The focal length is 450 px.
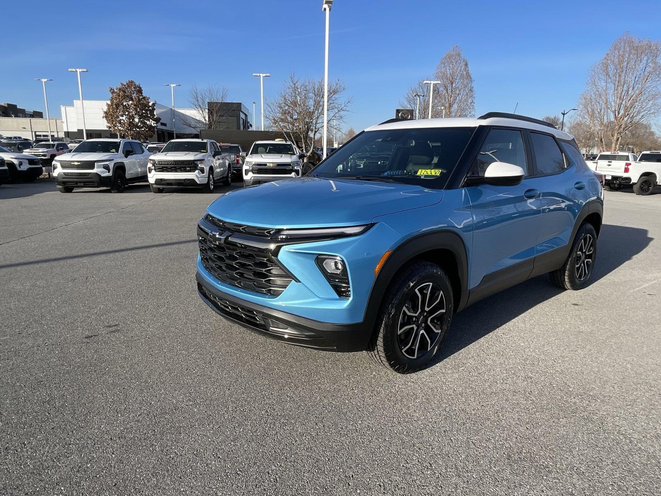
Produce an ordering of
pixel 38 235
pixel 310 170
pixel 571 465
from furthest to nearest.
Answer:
1. pixel 38 235
2. pixel 310 170
3. pixel 571 465

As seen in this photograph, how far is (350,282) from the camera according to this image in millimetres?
2627

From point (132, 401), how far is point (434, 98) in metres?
49.1

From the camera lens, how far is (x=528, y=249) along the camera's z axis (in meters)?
4.04

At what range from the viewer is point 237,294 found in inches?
116

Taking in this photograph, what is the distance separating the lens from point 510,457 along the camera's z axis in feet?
7.71

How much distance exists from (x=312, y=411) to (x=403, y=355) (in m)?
0.73

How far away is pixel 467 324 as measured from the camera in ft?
13.5

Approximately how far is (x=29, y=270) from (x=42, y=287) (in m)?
0.88

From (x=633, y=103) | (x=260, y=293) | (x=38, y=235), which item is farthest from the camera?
(x=633, y=103)

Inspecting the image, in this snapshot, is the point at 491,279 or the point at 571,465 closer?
the point at 571,465

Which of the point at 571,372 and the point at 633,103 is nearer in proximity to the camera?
the point at 571,372

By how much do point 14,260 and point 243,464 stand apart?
5.46 metres

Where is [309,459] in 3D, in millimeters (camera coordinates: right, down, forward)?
(-109, 1085, 2311)

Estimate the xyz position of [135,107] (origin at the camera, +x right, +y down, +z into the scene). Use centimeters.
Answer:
(-2317, -1668, 5350)

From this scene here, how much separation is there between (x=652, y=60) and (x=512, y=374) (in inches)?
2026

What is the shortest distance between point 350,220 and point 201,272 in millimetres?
1388

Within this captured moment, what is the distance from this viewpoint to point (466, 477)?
2.21m

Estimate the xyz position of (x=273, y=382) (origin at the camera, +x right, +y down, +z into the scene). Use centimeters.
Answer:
(-38, 91, 303)

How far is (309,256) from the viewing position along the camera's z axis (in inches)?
104

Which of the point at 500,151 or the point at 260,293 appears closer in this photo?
the point at 260,293

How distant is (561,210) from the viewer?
4.47 meters

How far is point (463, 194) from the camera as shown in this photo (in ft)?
10.9
